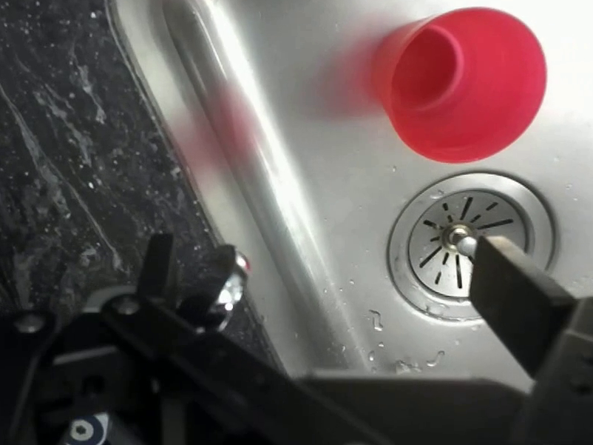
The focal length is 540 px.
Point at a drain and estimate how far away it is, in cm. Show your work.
Location: (477, 204)
Opposite edges: (400, 291), (533, 193)
Apparent size = sqrt((533 - 400)^2 + (291 - 193)^2) = 165 px
True size: about 11.5 cm
Distance = focal length * true size / apparent size = 540 * 11.5 / 165 = 37.6 cm
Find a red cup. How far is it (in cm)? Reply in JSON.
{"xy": [461, 69], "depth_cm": 34.2}
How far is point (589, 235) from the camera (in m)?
0.38
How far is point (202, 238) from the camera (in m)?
0.24
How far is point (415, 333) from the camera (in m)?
0.41
